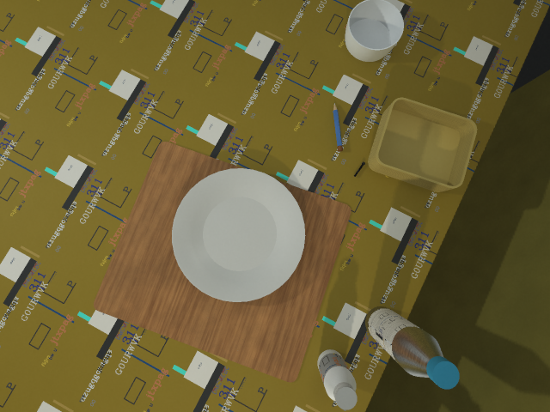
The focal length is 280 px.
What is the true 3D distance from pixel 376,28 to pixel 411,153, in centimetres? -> 26.4 centimetres.
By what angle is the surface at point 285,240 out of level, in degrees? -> 20 deg.
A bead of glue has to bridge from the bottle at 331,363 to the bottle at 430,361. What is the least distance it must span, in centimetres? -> 6.3 centimetres.
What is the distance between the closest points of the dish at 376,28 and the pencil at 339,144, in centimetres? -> 10.4 centimetres.
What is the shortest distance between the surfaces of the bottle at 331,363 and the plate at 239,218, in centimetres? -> 13.9 centimetres.
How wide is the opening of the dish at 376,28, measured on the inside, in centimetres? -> 10.0 centimetres.
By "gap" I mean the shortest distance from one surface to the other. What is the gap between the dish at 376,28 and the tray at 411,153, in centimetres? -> 9.7 centimetres.
